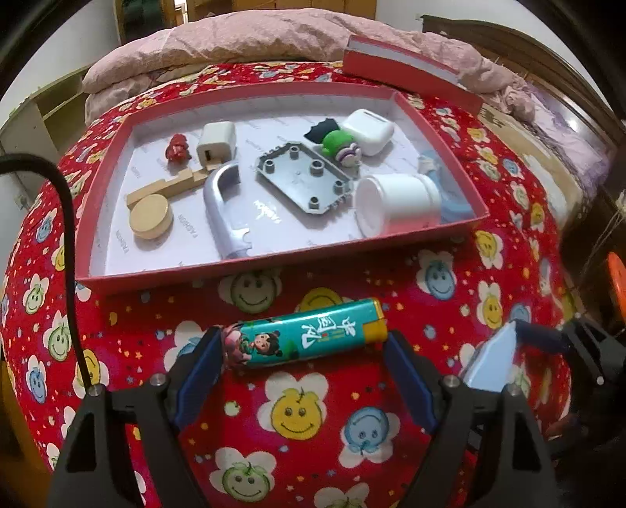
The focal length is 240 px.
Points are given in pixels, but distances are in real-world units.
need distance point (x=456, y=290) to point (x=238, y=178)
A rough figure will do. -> 17 cm.
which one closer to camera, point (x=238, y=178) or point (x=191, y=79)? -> Point (x=238, y=178).
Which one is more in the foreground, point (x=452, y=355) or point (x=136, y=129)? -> Point (x=452, y=355).
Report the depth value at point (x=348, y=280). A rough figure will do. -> 14 cm.
